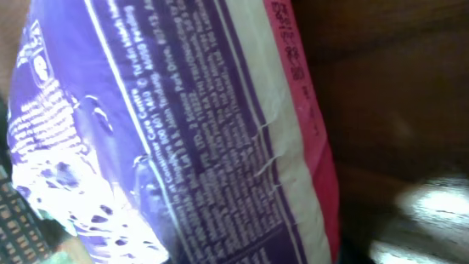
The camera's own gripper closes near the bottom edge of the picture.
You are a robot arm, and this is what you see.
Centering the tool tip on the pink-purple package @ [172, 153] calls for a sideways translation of 17 millimeters left.
